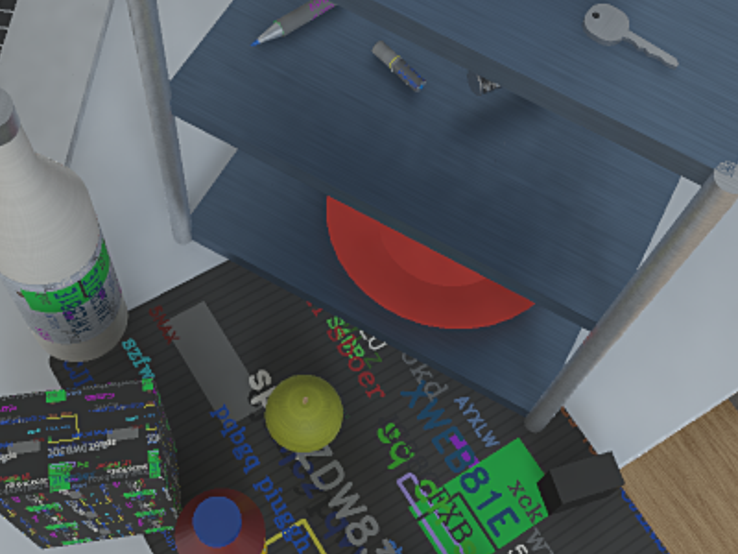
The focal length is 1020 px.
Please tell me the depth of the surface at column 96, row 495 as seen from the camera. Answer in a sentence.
The camera is separated from the surface at column 96, row 495 by 64.0cm.
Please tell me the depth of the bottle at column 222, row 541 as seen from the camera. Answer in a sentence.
The camera is separated from the bottle at column 222, row 541 by 63.6cm.
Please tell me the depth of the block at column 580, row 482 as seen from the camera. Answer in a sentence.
The camera is separated from the block at column 580, row 482 by 76.7cm.
